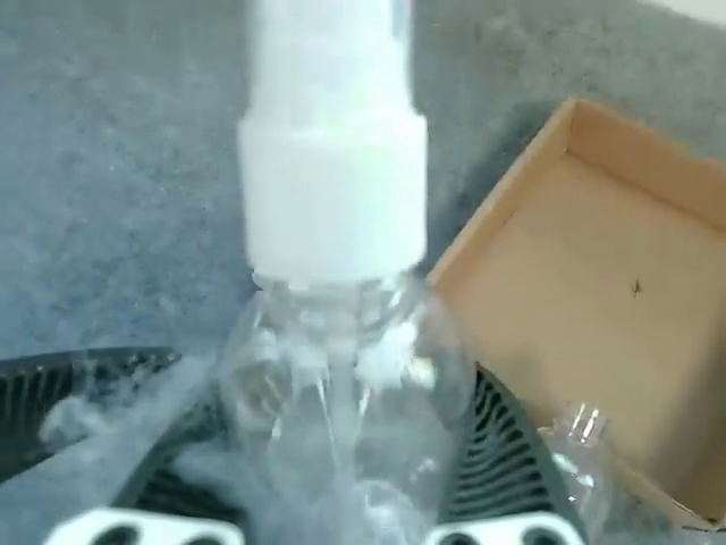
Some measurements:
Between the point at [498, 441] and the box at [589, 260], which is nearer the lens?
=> That would be the point at [498, 441].
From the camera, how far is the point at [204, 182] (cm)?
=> Roughly 32.7cm.
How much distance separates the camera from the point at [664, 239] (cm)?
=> About 27.9cm from the camera.
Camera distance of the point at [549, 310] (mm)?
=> Roughly 269mm from the viewpoint.
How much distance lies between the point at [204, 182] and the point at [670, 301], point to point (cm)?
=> Just about 27.8cm.
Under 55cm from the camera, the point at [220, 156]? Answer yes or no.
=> Yes
